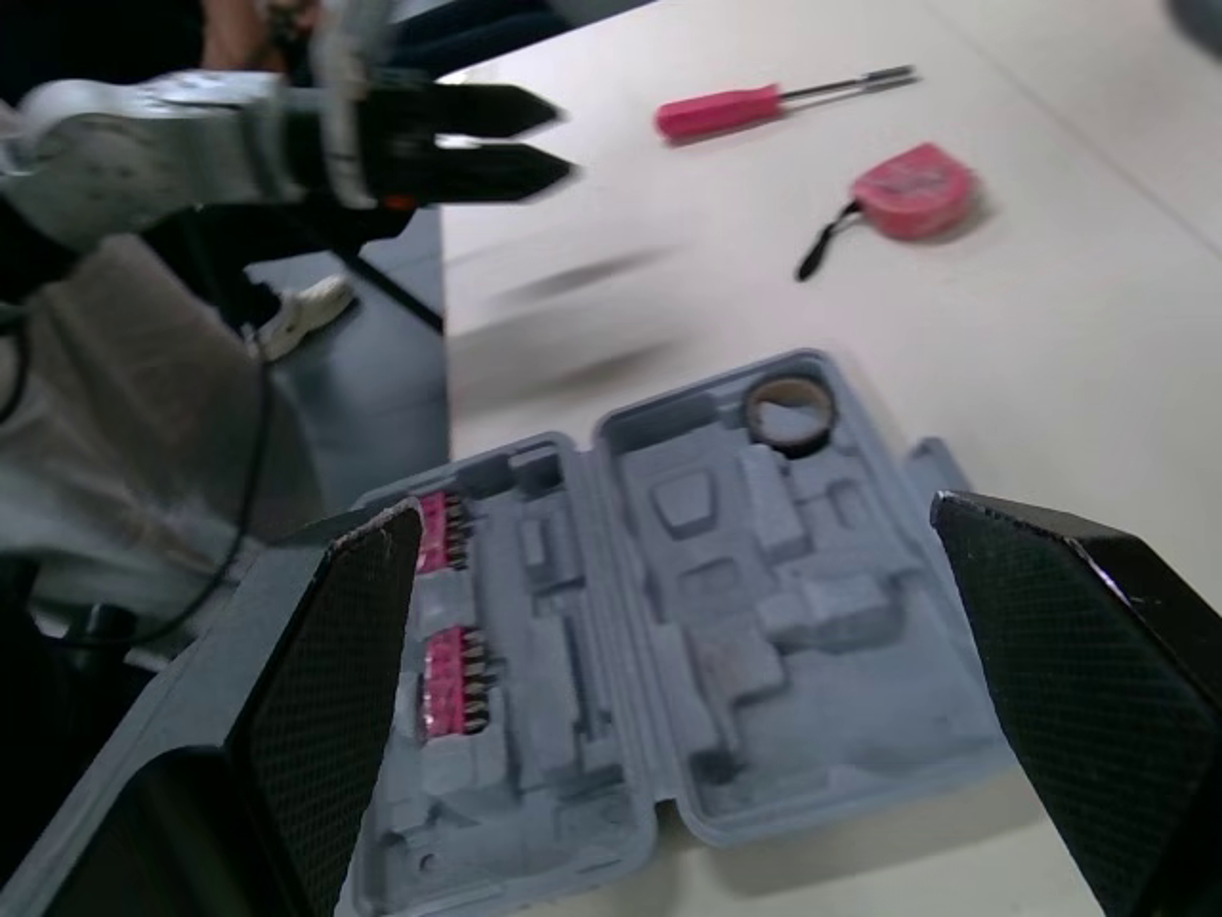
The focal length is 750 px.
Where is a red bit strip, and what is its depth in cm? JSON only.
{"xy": [455, 658], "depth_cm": 31.0}
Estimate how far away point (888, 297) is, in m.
0.396
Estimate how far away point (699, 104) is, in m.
0.517
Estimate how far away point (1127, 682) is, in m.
0.065
